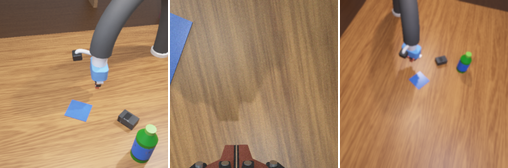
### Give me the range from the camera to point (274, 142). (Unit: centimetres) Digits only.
18.9

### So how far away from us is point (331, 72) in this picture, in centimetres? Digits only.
18.1

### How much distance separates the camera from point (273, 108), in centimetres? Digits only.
18.2

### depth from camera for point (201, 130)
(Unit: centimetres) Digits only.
18.0

